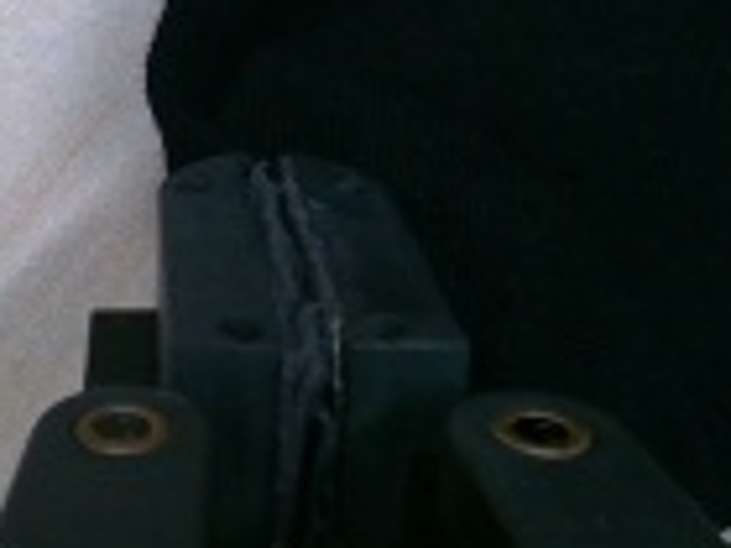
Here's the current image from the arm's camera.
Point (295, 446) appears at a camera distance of 3in.
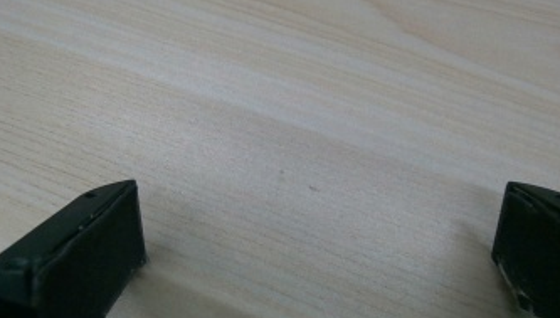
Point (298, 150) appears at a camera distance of 4in.
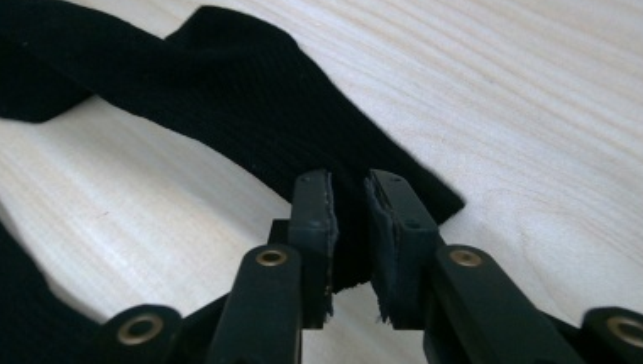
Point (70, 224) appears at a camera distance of 6in.
